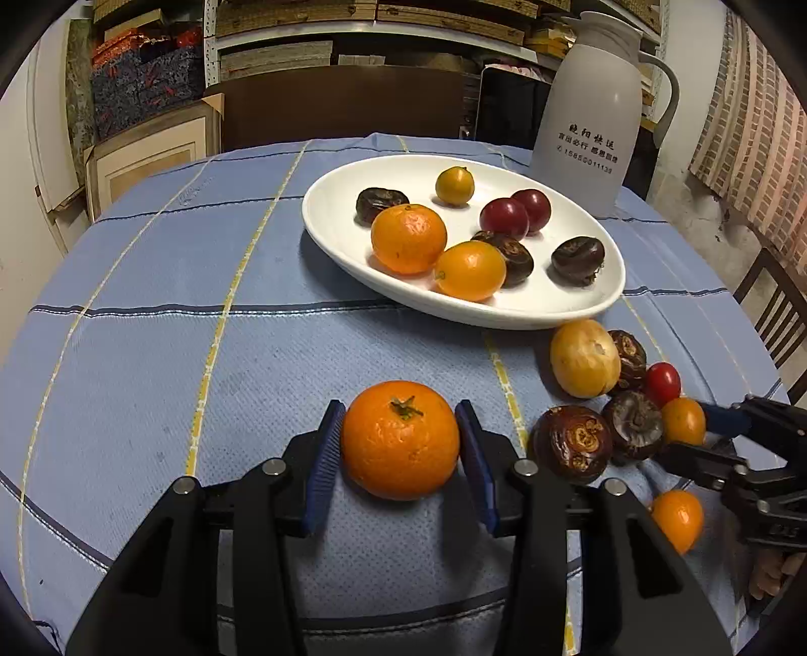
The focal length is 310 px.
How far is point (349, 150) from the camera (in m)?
0.398
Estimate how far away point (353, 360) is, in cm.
15.8
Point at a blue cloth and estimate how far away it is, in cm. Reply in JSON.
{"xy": [306, 338], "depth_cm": 16.5}
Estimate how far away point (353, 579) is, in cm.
8.9
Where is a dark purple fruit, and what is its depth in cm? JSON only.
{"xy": [578, 258], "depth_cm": 18.6}
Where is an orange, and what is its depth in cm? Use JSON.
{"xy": [399, 429], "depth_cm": 9.6}
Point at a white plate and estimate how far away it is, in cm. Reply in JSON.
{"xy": [542, 302], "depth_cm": 19.2}
